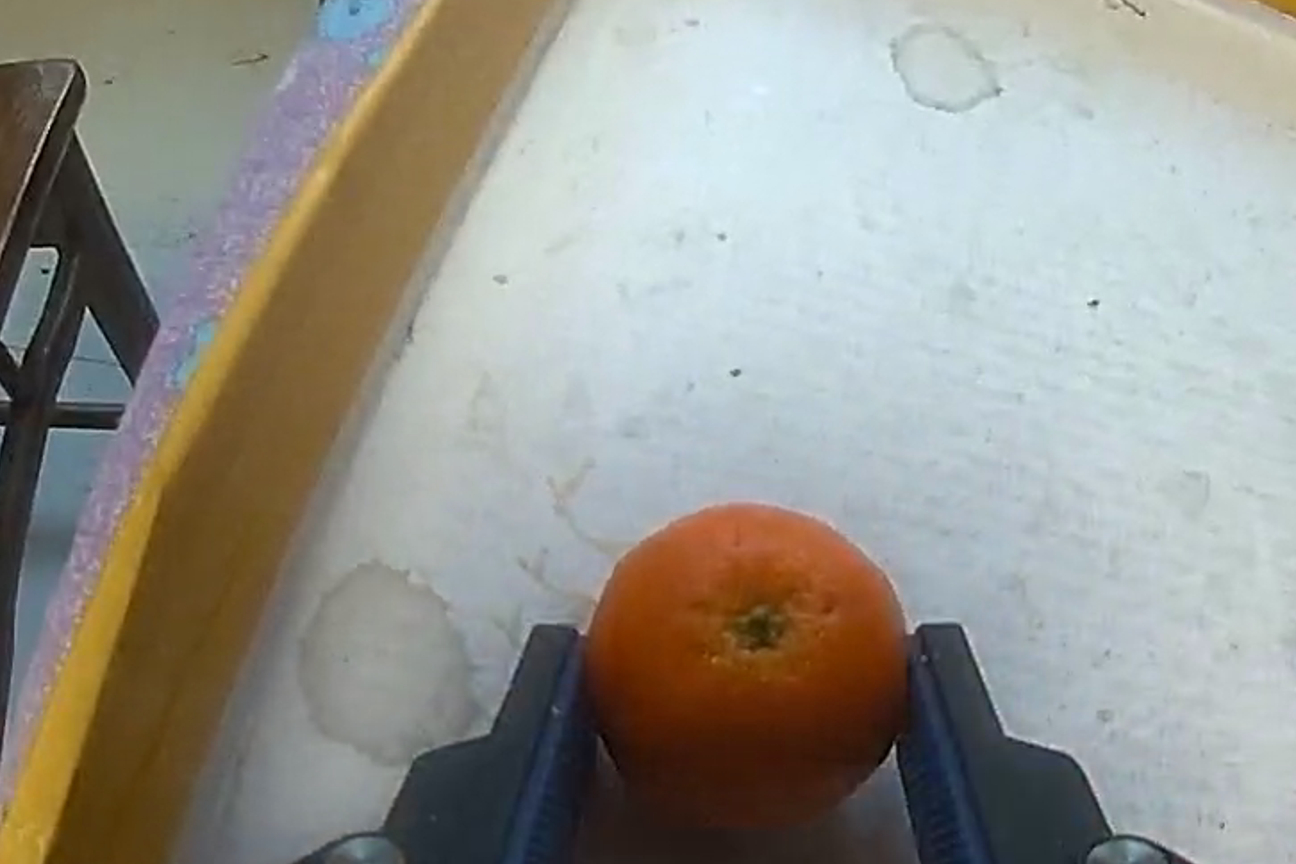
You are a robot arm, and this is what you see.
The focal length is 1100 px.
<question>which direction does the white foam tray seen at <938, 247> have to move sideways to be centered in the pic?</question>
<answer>Left.</answer>
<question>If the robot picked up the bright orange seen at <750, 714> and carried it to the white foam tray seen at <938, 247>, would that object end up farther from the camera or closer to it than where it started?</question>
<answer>Farther.</answer>
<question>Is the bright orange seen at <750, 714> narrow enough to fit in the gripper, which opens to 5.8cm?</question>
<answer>Yes.</answer>
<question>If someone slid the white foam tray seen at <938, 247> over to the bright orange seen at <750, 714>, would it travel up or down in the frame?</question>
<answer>Down.</answer>
